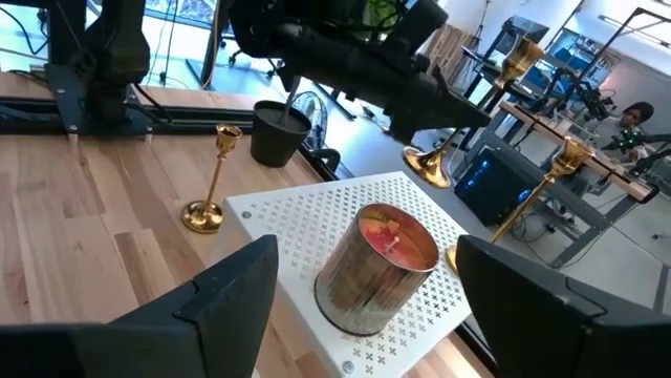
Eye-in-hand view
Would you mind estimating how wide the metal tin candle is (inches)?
2.8 in

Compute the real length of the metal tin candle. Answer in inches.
4.5 in

